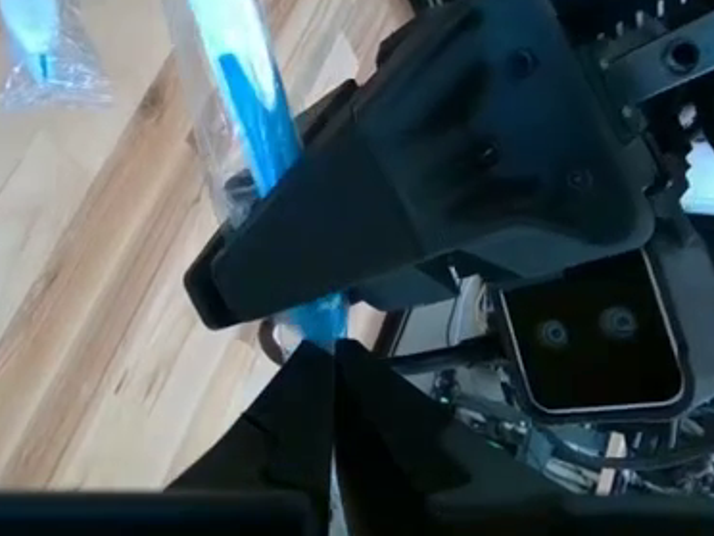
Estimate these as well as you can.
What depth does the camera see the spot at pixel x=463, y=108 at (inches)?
Estimated at 4.9in.
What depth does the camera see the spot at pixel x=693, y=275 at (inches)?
Estimated at 6.9in.
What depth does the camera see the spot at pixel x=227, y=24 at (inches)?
Estimated at 4.5in.
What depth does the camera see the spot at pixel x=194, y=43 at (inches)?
Estimated at 4.5in.
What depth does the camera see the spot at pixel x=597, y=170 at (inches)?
Estimated at 4.8in.
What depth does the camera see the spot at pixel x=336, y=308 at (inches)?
Estimated at 4.6in.
